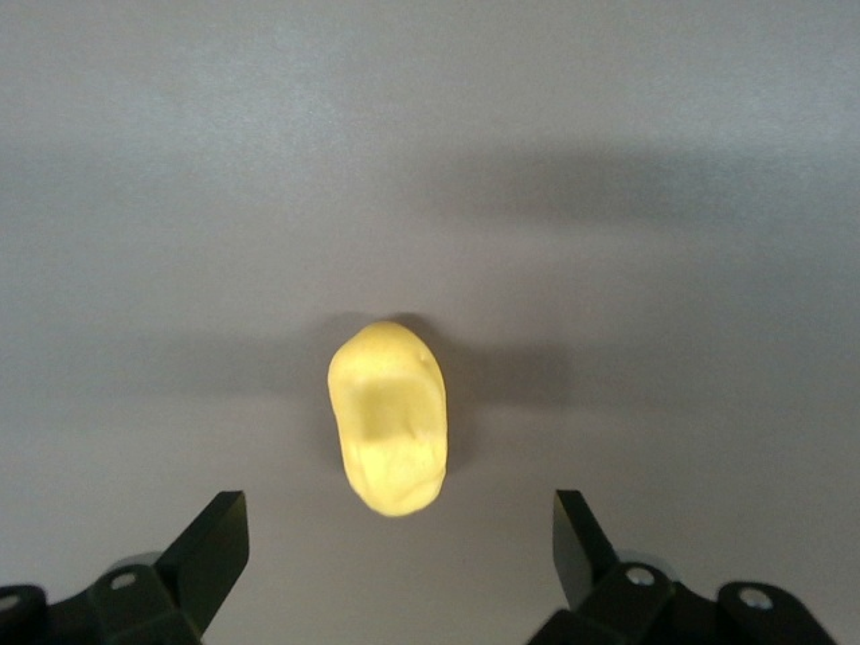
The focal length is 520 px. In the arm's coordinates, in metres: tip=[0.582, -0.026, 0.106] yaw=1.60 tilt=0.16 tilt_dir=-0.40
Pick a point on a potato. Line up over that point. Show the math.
Potato: at (389, 418)
Spot straight below the gripper: (419, 438)
Offset right in the picture ≈ -0.013 m
Offset up in the picture ≈ 0.009 m
Picture right, in the arm's axes = (cos(yaw), sin(yaw)) = (cos(1.60), sin(1.60)) = (-0.029, 1.000)
Picture up, in the arm's axes = (-sin(yaw), cos(yaw)) = (-1.000, -0.029)
Move = offset right * picture right + offset up * picture up = -0.013 * (-0.029, 1.000) + 0.009 * (-1.000, -0.029) = (-0.009, -0.013) m
Goal = tip + move = (0.582, -0.026) + (-0.009, -0.013) = (0.573, -0.039) m
Length of the move = sqrt((-0.009)^2 + (-0.013)^2) = 0.016 m
Lined up before the move (within 0.02 m)? 0.016 < 0.02, so yes
